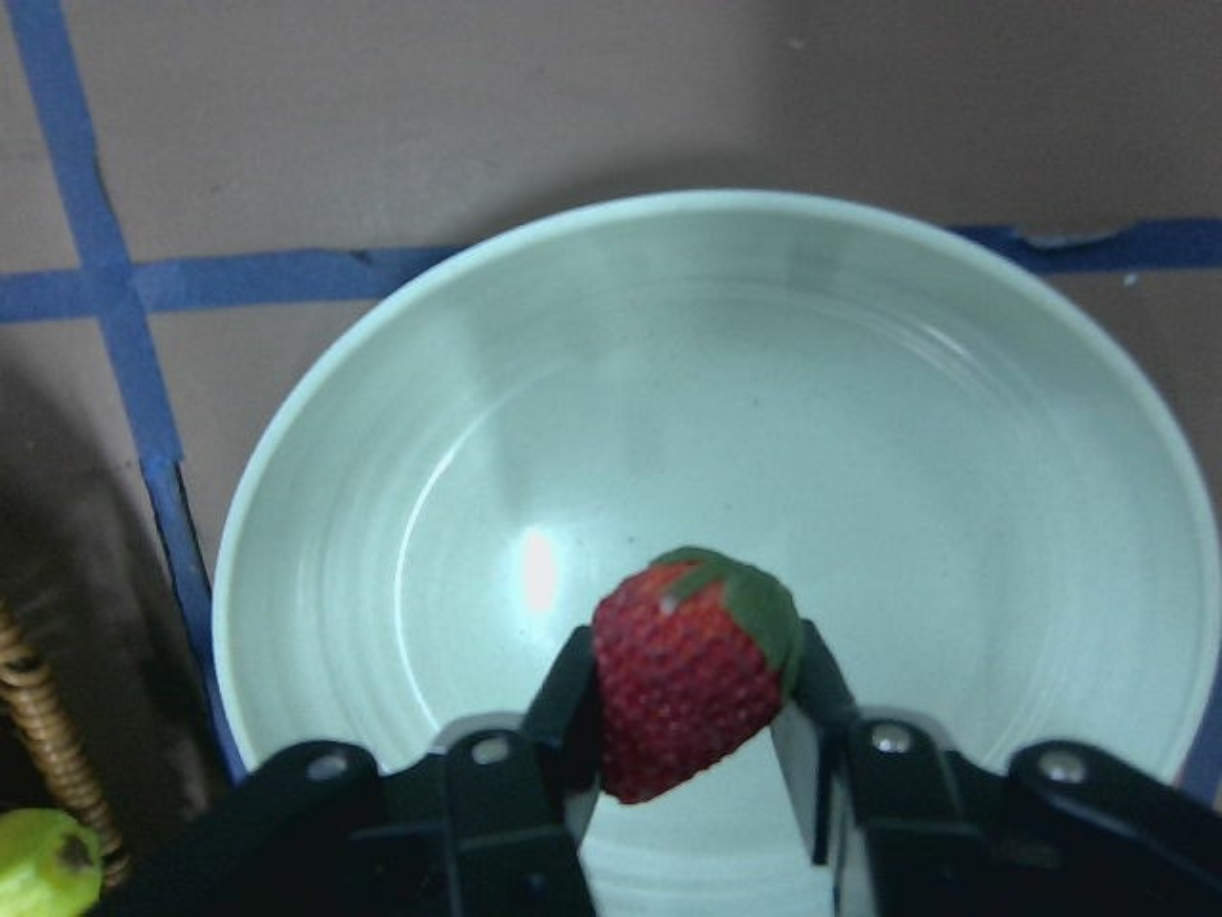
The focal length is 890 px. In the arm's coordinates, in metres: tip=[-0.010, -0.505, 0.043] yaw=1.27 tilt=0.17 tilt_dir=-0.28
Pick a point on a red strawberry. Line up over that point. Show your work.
Red strawberry: at (688, 671)
Spot straight below the gripper: (691, 671)
Offset right in the image ≈ -0.002 m
Offset up in the image ≈ 0.016 m
Image right, in the arm's axes = (cos(yaw), sin(yaw)) = (cos(1.27), sin(1.27)) = (0.296, 0.955)
Image up, in the arm's axes = (-sin(yaw), cos(yaw)) = (-0.955, 0.296)
Move = offset right × image right + offset up × image up = -0.002 × (0.296, 0.955) + 0.016 × (-0.955, 0.296) = (-0.016, 0.003) m
Goal = tip + move = (-0.010, -0.505) + (-0.016, 0.003) = (-0.026, -0.502) m
Length of the move = √((-0.016)² + 0.003²) = 0.016 m
Lined up before moving (within 0.02 m)? 0.016 < 0.02, so yes
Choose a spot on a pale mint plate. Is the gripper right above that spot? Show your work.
Pale mint plate: at (382, 383)
Spot straight below the gripper: (691, 671)
Offset right in the image ≈ -0.056 m
Offset up in the image ≈ 0.046 m
Image right, in the arm's axes = (cos(yaw), sin(yaw)) = (cos(1.27), sin(1.27)) = (0.296, 0.955)
Image up, in the arm's axes = (-sin(yaw), cos(yaw)) = (-0.955, 0.296)
Move = offset right × image right + offset up × image up = -0.056 × (0.296, 0.955) + 0.046 × (-0.955, 0.296) = (-0.061, -0.040) m
Goal = tip + move = (-0.010, -0.505) + (-0.061, -0.040) = (-0.071, -0.545) m
Length of the move = √((-0.061)² + (-0.040)²) = 0.073 m
Lined up (within 0.02 m)? 0.073 ≥ 0.02, so no
